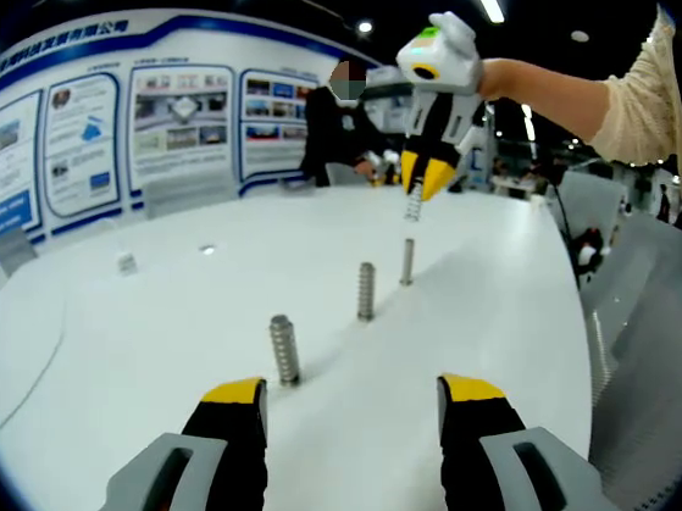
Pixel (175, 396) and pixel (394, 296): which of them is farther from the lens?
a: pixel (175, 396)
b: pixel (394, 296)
b: pixel (394, 296)
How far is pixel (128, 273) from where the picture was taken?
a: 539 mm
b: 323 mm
b: 323 mm
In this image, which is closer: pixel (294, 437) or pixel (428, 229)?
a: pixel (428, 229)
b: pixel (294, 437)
b: pixel (294, 437)
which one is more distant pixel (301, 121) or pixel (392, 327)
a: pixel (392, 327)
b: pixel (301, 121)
b: pixel (301, 121)
